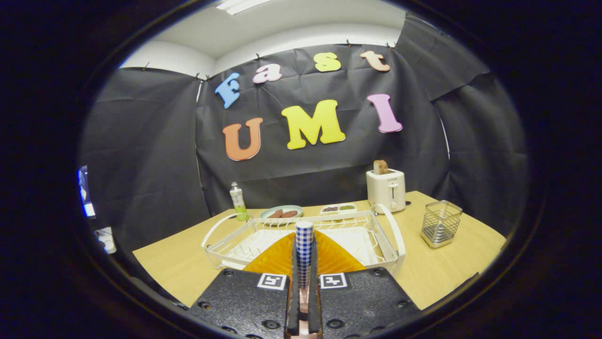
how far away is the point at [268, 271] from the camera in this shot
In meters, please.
0.075
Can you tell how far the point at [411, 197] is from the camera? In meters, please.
0.596
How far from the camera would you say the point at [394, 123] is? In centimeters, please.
79.2
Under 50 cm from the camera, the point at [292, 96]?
No
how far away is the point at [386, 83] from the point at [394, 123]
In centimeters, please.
36.2
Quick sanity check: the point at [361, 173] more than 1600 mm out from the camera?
No
